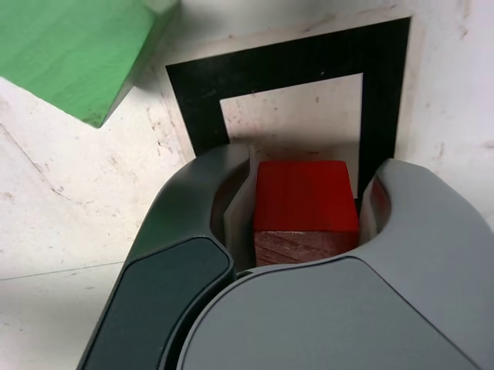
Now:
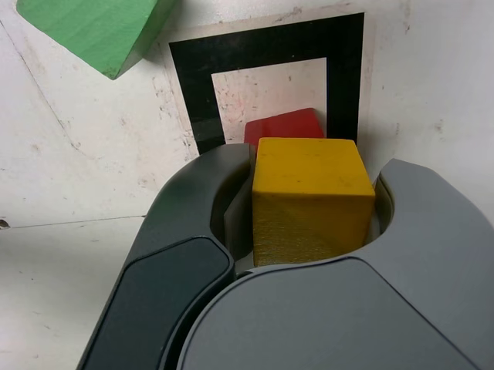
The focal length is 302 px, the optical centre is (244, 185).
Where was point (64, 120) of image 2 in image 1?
[40, 163]
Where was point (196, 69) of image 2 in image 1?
[201, 96]
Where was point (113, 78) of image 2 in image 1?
[98, 126]
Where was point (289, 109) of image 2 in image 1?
[315, 135]
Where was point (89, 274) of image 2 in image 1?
[87, 321]
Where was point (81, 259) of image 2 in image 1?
[76, 306]
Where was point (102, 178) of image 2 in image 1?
[93, 223]
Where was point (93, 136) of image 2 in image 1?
[78, 179]
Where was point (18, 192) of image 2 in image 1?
out of view
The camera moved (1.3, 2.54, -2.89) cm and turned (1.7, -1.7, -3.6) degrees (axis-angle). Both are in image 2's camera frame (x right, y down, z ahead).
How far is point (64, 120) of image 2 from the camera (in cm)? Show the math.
Match in image 1: (40, 163)
Lens distortion: small
Without the rotation = (40, 163) rotated by (-1.7, 1.7, 3.6) degrees = (55, 160)
Shift in y = 160 - 120 = 40 px
Pixels from centre = 160 - 185 = -25 px
Depth = (focal length * move down - pixels from centre * move ahead) / shift = (302 * 2.54 - (-25) * (-2.89)) / 40 = (767.08 - 72.25) / 40 = 694.83 / 40 = 17.4 cm
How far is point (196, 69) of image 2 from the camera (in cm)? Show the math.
Match in image 1: (201, 96)
Lens distortion: small
Without the rotation = (201, 96) rotated by (-1.7, 1.7, 3.6) degrees = (216, 104)
Shift in y = 104 - 69 = 35 px
Pixels from centre = 104 - 185 = -81 px
Depth = (focal length * move down - pixels from centre * move ahead) / shift = (302 * 2.54 - (-81) * (-2.89)) / 35 = (767.08 - 234.09) / 35 = 532.99 / 35 = 15.2 cm
